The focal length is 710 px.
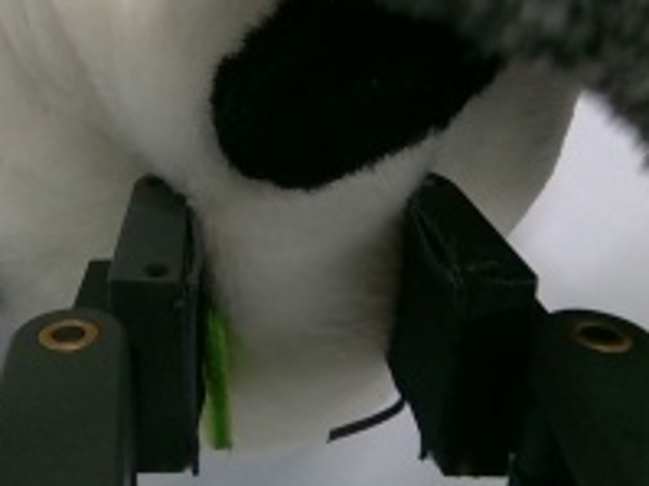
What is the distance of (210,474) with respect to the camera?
0.578 ft

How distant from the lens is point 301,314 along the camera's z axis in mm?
97

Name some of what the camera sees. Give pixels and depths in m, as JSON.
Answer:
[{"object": "panda", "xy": [190, 89], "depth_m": 0.096}]

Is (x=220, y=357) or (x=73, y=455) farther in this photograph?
(x=220, y=357)

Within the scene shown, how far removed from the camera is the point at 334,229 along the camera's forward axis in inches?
3.50

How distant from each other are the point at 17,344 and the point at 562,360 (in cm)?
5.2

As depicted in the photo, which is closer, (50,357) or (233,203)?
(50,357)

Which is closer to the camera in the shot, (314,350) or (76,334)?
(76,334)

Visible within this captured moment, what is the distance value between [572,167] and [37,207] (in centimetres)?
28.6

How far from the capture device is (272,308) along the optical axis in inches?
3.79

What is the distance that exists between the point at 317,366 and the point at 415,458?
116 millimetres

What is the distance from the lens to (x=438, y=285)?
3.28 inches

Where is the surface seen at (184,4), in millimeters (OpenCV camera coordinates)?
(-18, -31, 89)

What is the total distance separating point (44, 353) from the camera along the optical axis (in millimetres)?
66

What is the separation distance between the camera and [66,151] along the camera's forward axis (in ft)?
0.337

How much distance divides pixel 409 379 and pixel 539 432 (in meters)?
0.024

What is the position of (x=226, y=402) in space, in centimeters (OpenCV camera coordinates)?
(-1.5, 2.4, 10.7)

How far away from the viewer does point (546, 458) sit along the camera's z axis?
73mm
